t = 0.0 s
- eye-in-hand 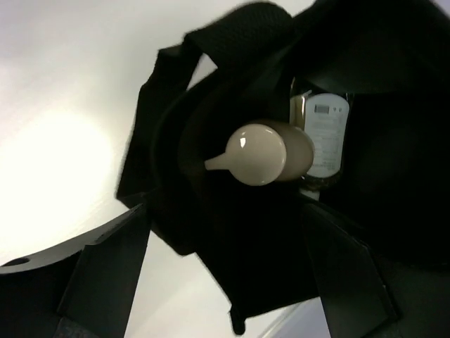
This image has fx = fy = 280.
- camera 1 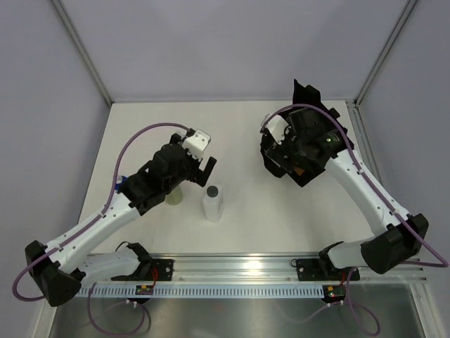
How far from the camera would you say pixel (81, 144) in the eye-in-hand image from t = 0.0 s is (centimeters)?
roughly 31.5 cm
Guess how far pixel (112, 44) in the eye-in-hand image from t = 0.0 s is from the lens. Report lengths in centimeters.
roughly 30.3 cm
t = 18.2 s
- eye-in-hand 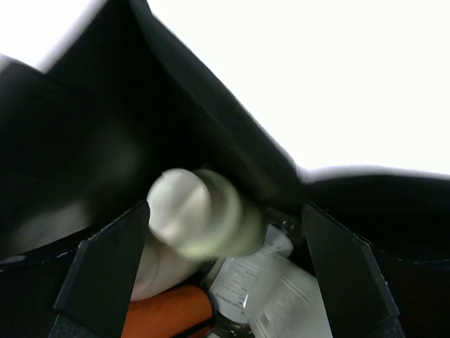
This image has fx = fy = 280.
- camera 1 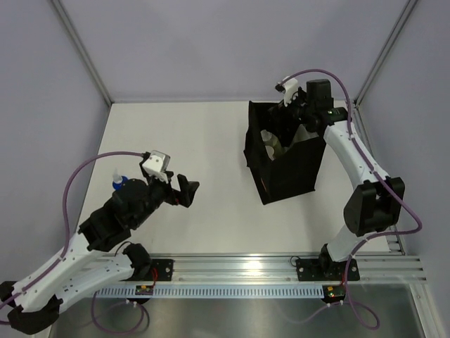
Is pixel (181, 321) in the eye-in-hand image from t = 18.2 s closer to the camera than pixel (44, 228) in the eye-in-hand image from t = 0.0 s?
yes
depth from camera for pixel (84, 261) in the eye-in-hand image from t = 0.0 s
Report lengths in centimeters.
roughly 8.2 cm
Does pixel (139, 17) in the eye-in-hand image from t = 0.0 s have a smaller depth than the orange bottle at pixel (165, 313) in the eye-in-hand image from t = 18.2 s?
no
